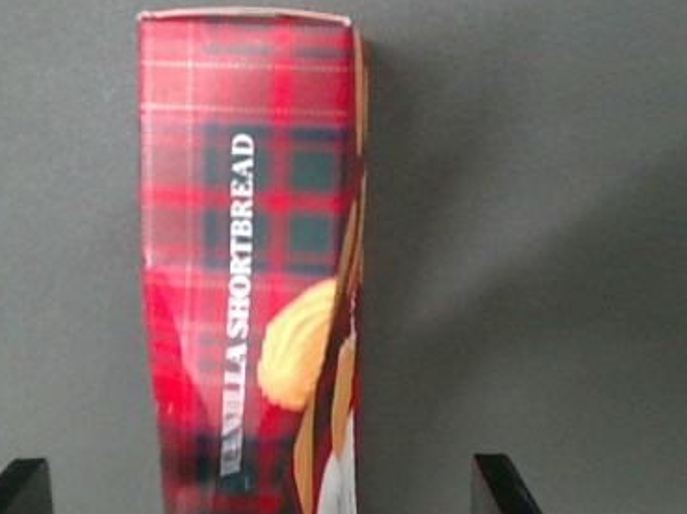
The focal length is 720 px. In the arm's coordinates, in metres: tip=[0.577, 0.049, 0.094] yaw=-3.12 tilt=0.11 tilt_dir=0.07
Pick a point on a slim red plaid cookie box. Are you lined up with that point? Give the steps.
Slim red plaid cookie box: pixel (251, 351)
Spot straight below the gripper: (256, 461)
Offset right in the image ≈ 0.004 m
Offset up in the image ≈ 0.034 m
Image right, in the arm's axes = (cos(yaw), sin(yaw)) = (cos(-3.12), sin(-3.12)) = (-1.000, -0.022)
Image up, in the arm's axes = (-sin(yaw), cos(yaw)) = (0.022, -1.000)
Move = offset right × image right + offset up × image up = 0.004 × (-1.000, -0.022) + 0.034 × (0.022, -1.000) = (-0.003, -0.034) m
Target = tip + move = (0.577, 0.049) + (-0.003, -0.034) = (0.574, 0.015) m
Length of the move = √((-0.003)² + (-0.034)²) = 0.034 m
Lined up (within 0.02 m)? 0.034 ≥ 0.02, so no
